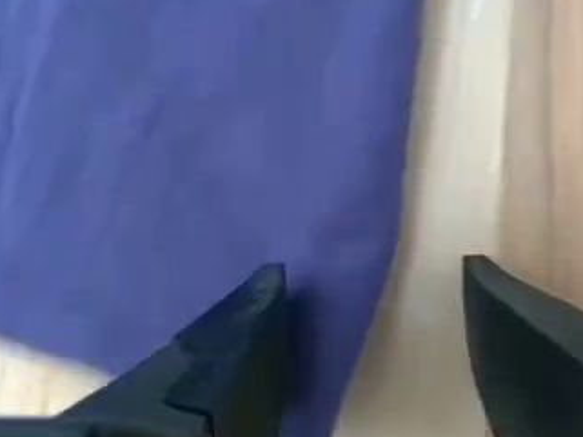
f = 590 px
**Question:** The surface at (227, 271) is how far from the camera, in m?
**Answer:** Roughly 0.122 m from the viewpoint.

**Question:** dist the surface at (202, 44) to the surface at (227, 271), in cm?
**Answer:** Looks like 5.0 cm.

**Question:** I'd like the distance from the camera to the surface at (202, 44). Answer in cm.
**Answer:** It's 12.9 cm away.

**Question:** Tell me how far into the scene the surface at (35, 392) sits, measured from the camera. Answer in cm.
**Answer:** The depth is 13.3 cm.

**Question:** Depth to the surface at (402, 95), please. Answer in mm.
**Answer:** 115 mm from the camera.

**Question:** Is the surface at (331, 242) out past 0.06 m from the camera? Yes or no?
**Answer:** Yes

